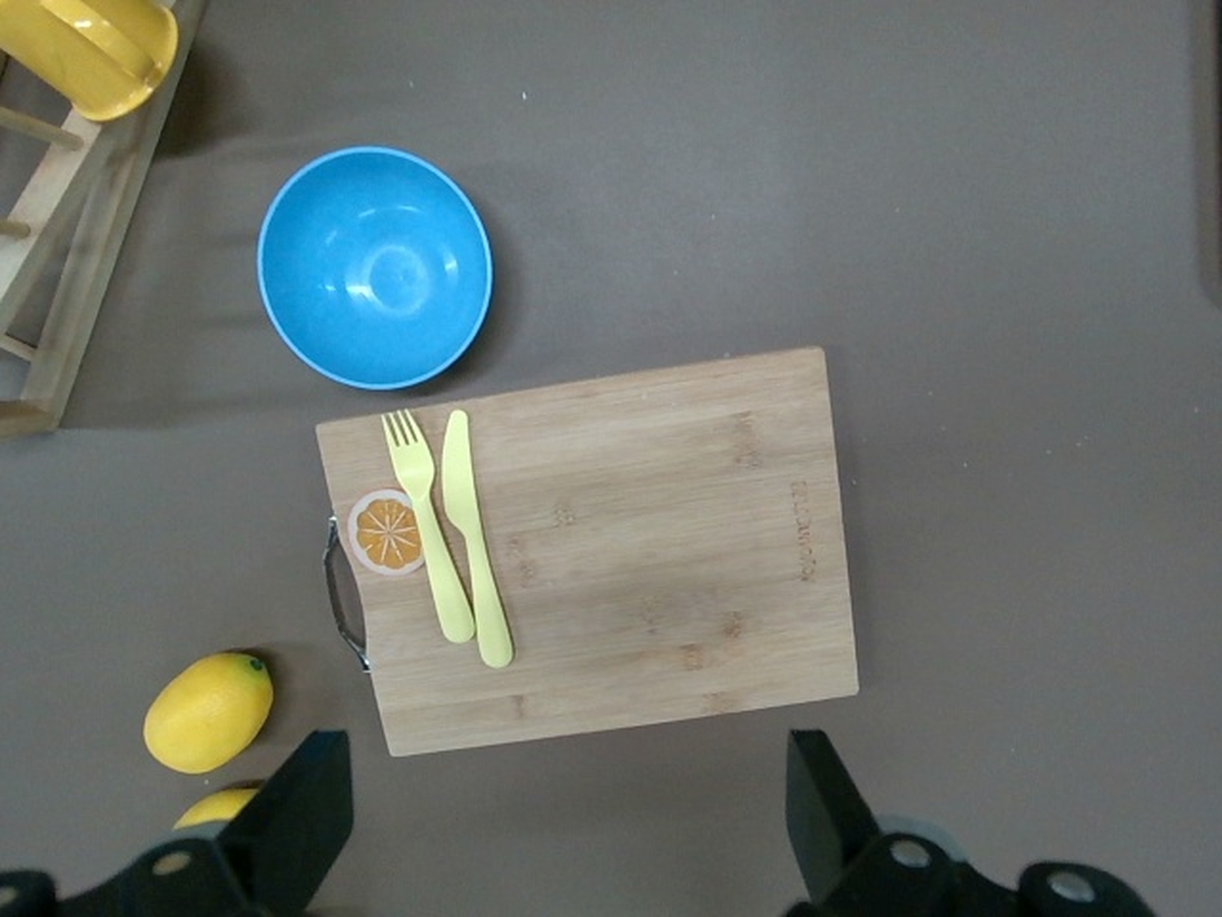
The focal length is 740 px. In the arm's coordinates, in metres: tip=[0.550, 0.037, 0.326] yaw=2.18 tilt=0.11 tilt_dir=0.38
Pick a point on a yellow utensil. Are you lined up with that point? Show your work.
Yellow utensil: pixel (405, 440)
Where the gripper would land: (613, 464)
Gap right in the image ≈ -0.132 m
Gap up in the image ≈ 0.020 m
Image right, in the arm's axes = (cos(yaw), sin(yaw)) = (cos(2.18), sin(2.18)) = (-0.572, 0.820)
Image up, in the arm's axes = (-sin(yaw), cos(yaw)) = (-0.820, -0.572)
Move = gap right × image right + gap up × image up = -0.132 × (-0.572, 0.820) + 0.020 × (-0.820, -0.572) = (0.059, -0.120) m
New position = tip + move = (0.550, 0.037) + (0.059, -0.120) = (0.609, -0.083) m
Distance to move = √(0.059² + (-0.120)²) = 0.134 m
Lined up (within 0.02 m)? 0.134 ≥ 0.02, so no
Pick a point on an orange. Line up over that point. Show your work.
Orange: pixel (384, 535)
Where the gripper would land: (613, 464)
Gap right in the image ≈ -0.150 m
Gap up in the image ≈ -0.043 m
Image right, in the arm's axes = (cos(yaw), sin(yaw)) = (cos(2.18), sin(2.18)) = (-0.572, 0.820)
Image up, in the arm's axes = (-sin(yaw), cos(yaw)) = (-0.820, -0.572)
Move = gap right × image right + gap up × image up = -0.150 × (-0.572, 0.820) + (-0.043) × (-0.820, -0.572) = (0.121, -0.098) m
New position = tip + move = (0.550, 0.037) + (0.121, -0.098) = (0.671, -0.061) m
Distance to move = √(0.121² + (-0.098)²) = 0.156 m
Lined up before the move (within 0.02 m)? 0.156 ≥ 0.02, so no
